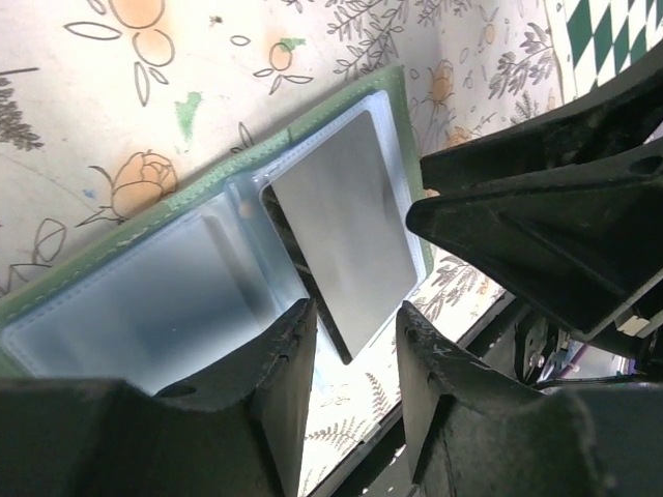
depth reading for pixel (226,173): 132mm
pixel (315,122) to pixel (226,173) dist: 37mm
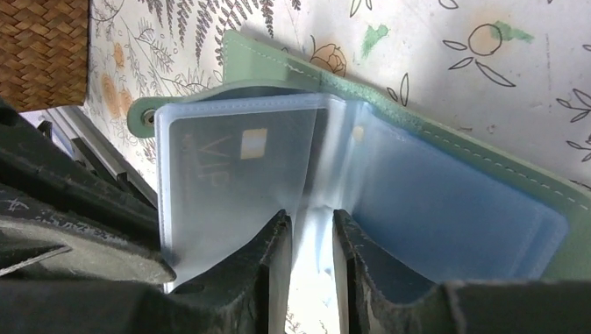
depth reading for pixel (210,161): 123mm
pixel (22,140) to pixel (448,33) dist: 147mm
